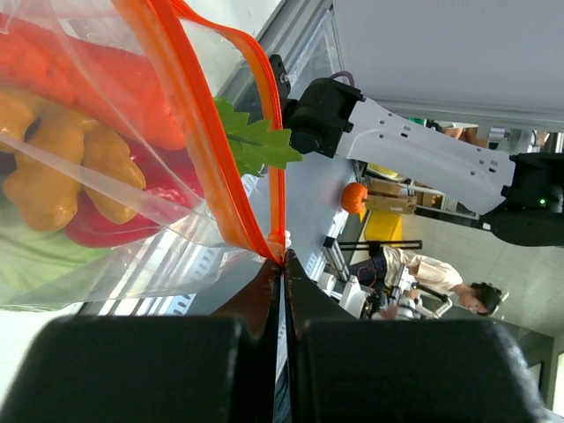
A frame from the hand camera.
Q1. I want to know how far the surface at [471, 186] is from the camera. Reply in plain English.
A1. The depth of the surface at [471, 186] is 0.372 m.

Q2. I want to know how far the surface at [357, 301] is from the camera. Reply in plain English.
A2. The depth of the surface at [357, 301] is 1.029 m.

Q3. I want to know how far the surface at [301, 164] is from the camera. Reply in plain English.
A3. The depth of the surface at [301, 164] is 0.650 m.

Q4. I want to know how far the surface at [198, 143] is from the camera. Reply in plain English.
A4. The depth of the surface at [198, 143] is 0.079 m.

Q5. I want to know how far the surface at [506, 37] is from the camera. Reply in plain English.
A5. The depth of the surface at [506, 37] is 0.547 m.

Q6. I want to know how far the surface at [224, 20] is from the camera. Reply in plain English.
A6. The depth of the surface at [224, 20] is 0.402 m.

